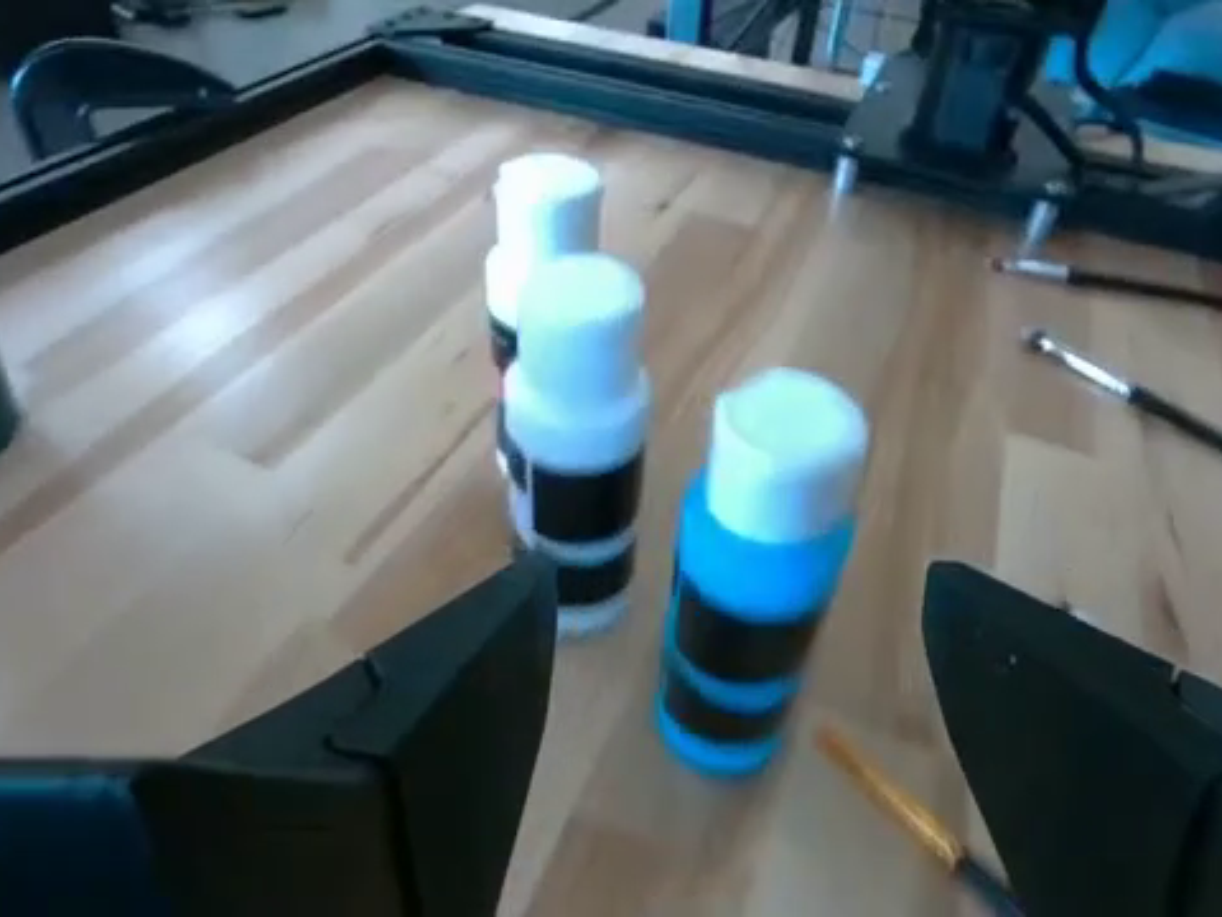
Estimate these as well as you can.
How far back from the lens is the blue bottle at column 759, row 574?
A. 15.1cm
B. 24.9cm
A
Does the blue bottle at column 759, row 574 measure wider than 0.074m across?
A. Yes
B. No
B
